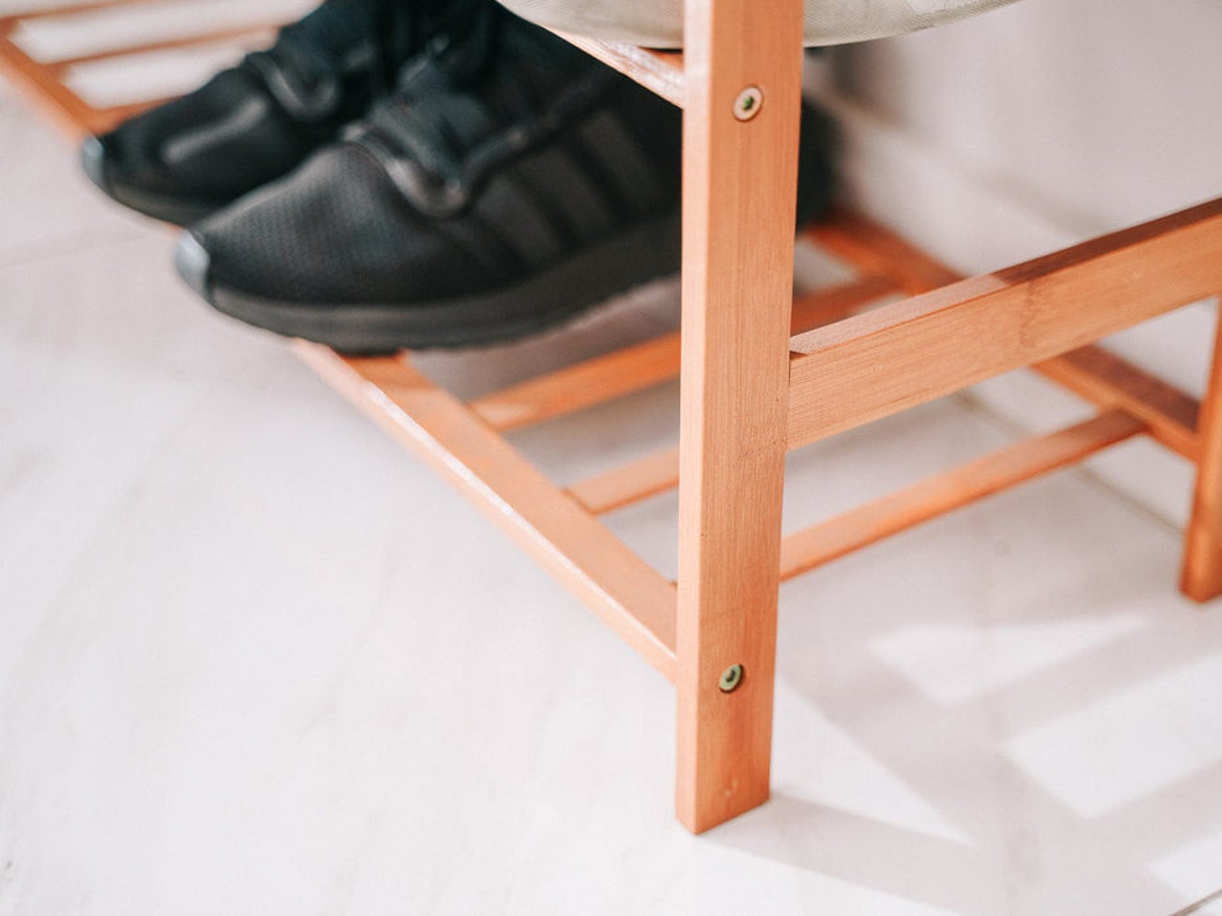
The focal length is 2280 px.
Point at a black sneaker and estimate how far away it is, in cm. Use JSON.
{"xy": [469, 209], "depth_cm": 90.2}
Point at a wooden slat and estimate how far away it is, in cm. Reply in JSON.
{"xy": [1012, 315], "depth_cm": 74.8}
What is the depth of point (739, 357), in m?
0.696
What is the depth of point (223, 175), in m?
0.987
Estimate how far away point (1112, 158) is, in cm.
89.8
